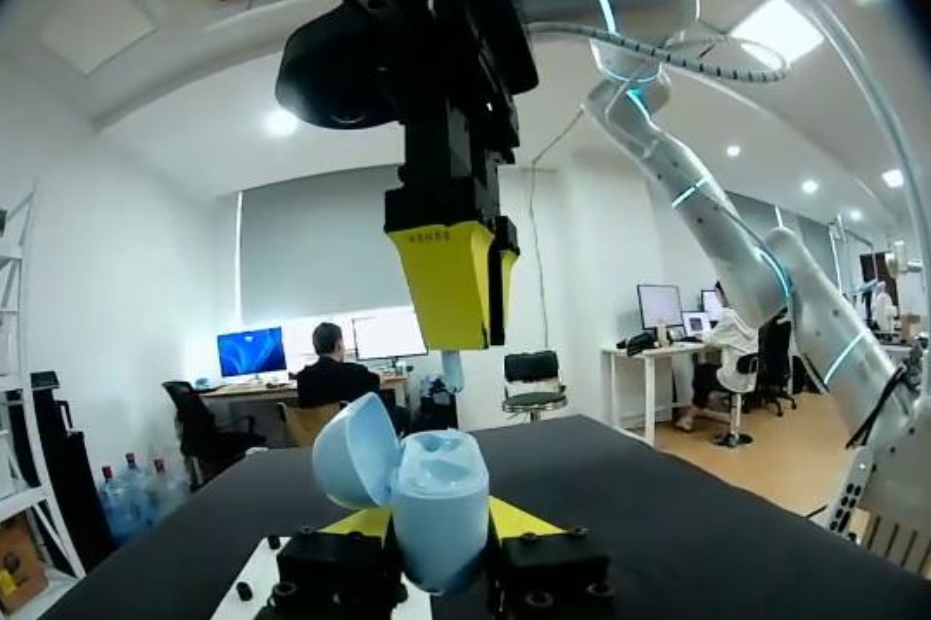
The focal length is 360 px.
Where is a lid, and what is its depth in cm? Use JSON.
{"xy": [356, 451], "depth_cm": 9.4}
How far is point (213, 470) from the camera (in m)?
2.27
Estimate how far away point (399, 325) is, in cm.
272.2
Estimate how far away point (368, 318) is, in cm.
272.1
